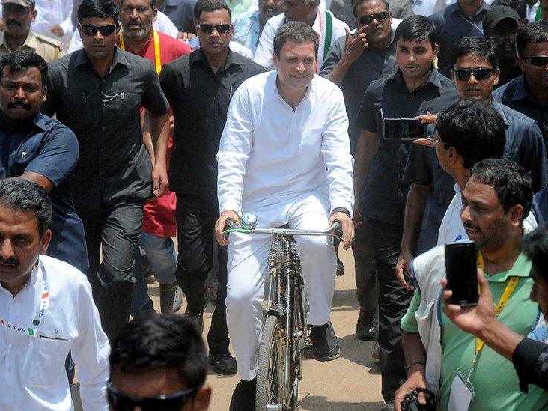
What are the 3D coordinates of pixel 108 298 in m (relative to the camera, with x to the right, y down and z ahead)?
(-1.07, 0.60, 6.92)

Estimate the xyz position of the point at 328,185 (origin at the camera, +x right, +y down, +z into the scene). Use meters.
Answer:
(0.32, -0.12, 6.21)

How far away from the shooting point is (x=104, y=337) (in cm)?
448

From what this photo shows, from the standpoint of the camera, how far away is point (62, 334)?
169 inches

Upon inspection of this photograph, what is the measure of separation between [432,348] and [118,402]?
1.74 metres

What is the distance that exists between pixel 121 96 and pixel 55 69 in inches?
18.5

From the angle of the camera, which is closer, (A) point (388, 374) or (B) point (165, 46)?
(A) point (388, 374)

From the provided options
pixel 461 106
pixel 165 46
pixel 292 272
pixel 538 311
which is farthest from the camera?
pixel 165 46

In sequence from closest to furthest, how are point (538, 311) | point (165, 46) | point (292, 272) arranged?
point (538, 311) → point (292, 272) → point (165, 46)

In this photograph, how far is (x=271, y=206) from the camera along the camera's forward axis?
615 cm

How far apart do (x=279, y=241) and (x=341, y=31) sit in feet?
12.3

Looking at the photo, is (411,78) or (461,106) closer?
(461,106)

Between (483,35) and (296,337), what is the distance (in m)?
3.88

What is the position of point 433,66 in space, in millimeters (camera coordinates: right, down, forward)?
(1071, -933, 7124)

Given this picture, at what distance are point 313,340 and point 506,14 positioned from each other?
2.95 m

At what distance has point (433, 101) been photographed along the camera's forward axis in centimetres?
653

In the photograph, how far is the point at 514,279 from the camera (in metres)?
4.02

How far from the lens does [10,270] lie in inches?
166

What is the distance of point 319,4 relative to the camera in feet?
30.6

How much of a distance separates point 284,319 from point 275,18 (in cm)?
426

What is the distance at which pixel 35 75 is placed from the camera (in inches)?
233

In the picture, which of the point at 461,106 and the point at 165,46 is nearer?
the point at 461,106

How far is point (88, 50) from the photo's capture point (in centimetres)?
712
